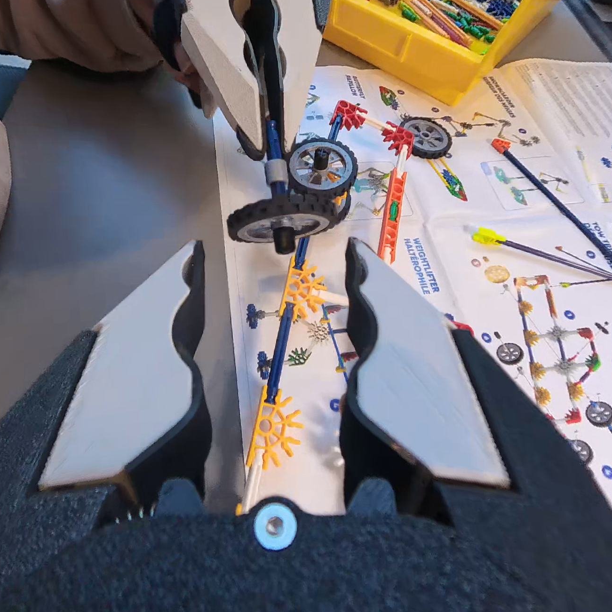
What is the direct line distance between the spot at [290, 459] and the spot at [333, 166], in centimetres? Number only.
17.0
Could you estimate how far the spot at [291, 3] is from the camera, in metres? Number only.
0.165
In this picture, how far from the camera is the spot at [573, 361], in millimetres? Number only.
245
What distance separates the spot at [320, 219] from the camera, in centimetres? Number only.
14.5
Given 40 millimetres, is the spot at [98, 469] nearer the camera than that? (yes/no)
no
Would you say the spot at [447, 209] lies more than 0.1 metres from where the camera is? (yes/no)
yes
